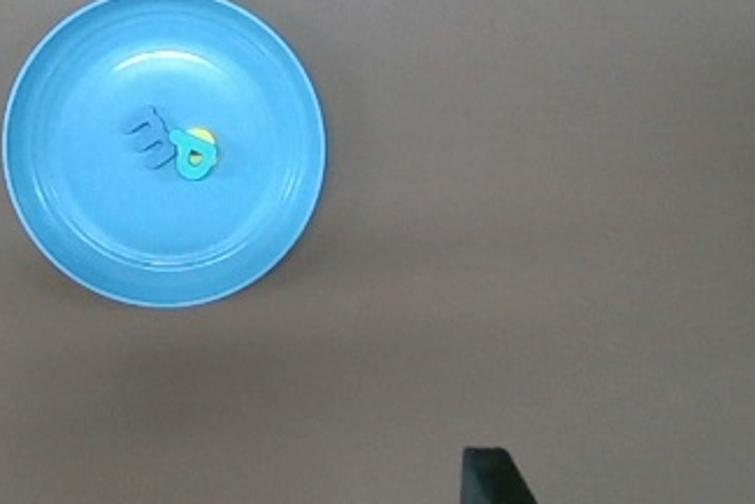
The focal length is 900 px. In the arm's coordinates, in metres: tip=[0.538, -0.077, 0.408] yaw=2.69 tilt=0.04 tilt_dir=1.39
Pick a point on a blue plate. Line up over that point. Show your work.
Blue plate: pixel (163, 135)
Where the gripper would land: (233, 145)
Gap right in the image ~ -0.043 m
Gap up in the image ~ 0.008 m
Image right, in the arm's axes = (cos(yaw), sin(yaw)) = (cos(2.69), sin(2.69)) = (-0.900, 0.436)
Image up, in the arm's axes = (-sin(yaw), cos(yaw)) = (-0.436, -0.900)
Move = gap right * image right + gap up * image up = -0.043 * (-0.900, 0.436) + 0.008 * (-0.436, -0.900) = (0.035, -0.026) m
Target = tip + move = (0.538, -0.077) + (0.035, -0.026) = (0.573, -0.103) m
Length of the move = sqrt(0.035**2 + (-0.026)**2) = 0.044 m
Already lined up (within 0.02 m)? 0.044 >= 0.02, so no
